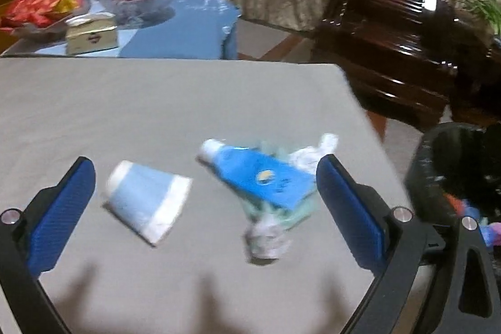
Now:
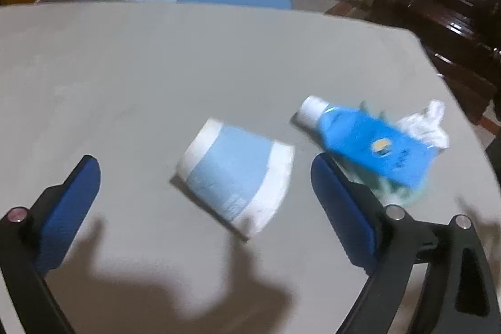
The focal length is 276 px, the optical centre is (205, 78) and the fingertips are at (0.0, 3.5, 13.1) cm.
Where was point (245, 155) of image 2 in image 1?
[149, 185]
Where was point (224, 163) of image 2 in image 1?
[133, 191]
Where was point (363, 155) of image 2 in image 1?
[249, 183]
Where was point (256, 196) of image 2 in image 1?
[156, 214]
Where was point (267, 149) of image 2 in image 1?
[168, 181]
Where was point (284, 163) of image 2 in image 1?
[183, 191]
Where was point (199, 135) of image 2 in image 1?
[114, 172]
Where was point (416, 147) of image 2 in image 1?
[297, 176]
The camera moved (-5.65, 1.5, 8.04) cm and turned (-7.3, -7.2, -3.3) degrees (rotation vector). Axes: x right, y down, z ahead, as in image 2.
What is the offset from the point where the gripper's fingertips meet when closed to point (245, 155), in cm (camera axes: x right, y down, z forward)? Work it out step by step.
Same point in image 1: (149, 185)
Lens distortion: too large to triangulate
Depth by eye ≈ 18.6 cm
Right of the camera ≈ 2.8 cm
Down from the camera ≈ 5.4 cm
From the fingertips = (right, down, depth) - fingertips = (2.8, 5.4, 18.6) - (0.0, 3.5, 13.1) = (2.8, 1.9, 5.5) cm
Is that point where the fingertips would close? no
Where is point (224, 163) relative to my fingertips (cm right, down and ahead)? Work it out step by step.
Same point in image 1: (133, 191)
Lens distortion: too large to triangulate
Depth by eye ≈ 17.9 cm
Right of the camera ≈ 1.2 cm
Down from the camera ≈ 5.7 cm
From the fingertips = (right, down, depth) - fingertips = (1.2, 5.7, 17.9) - (0.0, 3.5, 13.1) = (1.2, 2.2, 4.8) cm
Is that point where the fingertips would close? no
